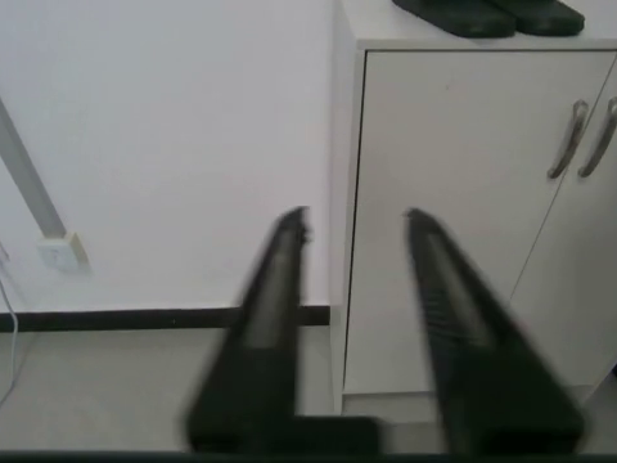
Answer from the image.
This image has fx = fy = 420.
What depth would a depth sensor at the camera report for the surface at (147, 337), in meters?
About 1.08 metres
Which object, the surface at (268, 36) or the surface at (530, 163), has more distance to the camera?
The surface at (268, 36)
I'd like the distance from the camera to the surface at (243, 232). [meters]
About 0.92 metres
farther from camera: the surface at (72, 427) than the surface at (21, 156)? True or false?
True
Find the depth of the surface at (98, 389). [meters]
About 0.99 metres
